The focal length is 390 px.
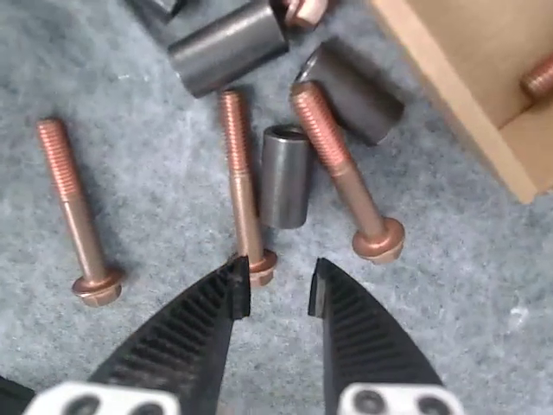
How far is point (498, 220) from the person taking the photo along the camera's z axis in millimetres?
157

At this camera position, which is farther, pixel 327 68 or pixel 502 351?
pixel 502 351

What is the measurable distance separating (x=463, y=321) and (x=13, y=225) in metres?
0.198

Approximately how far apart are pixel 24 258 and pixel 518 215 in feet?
0.676

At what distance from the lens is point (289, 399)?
202 millimetres

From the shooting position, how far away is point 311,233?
0.160 m

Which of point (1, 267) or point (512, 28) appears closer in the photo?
point (512, 28)

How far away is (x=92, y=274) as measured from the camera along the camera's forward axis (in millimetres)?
156

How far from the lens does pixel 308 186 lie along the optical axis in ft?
0.458

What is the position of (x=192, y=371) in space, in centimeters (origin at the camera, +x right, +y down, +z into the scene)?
(-2.0, 3.4, 8.2)

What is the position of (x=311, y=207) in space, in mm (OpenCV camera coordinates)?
(10, 0, 155)

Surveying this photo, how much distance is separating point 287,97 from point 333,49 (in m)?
0.023

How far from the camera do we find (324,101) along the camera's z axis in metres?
0.122

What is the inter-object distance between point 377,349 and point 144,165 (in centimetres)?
10.7

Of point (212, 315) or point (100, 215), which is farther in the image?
point (100, 215)

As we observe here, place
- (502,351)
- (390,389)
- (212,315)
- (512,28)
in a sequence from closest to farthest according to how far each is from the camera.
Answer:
(390,389)
(212,315)
(512,28)
(502,351)

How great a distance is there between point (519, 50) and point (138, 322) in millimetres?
188

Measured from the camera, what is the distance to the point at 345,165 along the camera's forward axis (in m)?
0.126

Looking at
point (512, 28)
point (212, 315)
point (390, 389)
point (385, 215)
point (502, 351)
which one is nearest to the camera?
point (390, 389)

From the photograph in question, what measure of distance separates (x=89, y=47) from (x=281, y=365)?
0.515ft

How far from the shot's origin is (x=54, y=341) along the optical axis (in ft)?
0.615

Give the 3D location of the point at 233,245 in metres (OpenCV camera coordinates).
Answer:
(-0.022, 0.015, 0.162)

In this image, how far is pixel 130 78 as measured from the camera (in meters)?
0.135
